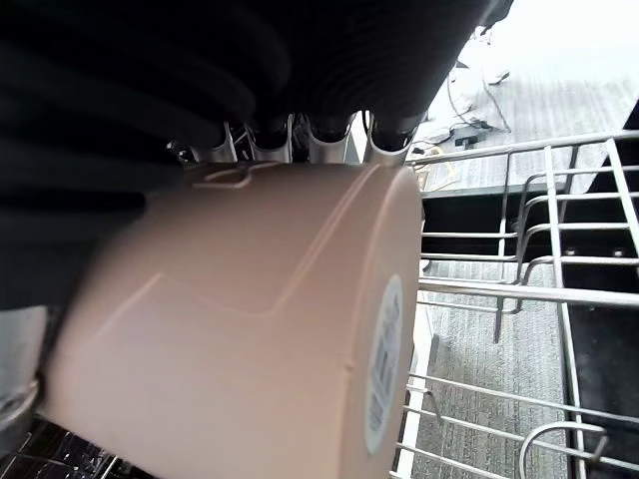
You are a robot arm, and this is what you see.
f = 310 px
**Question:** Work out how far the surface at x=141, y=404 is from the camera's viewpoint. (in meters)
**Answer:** Roughly 0.061 m.

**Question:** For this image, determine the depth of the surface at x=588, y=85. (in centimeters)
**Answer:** Roughly 102.4 cm.

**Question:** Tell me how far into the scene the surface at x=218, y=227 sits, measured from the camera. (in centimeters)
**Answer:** Roughly 6.7 cm.

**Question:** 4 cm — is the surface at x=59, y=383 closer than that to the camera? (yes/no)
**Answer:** No.

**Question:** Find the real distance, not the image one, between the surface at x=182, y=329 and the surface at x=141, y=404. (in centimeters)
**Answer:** Roughly 1.7 cm.

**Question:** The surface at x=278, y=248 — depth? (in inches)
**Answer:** Roughly 2.5 in.

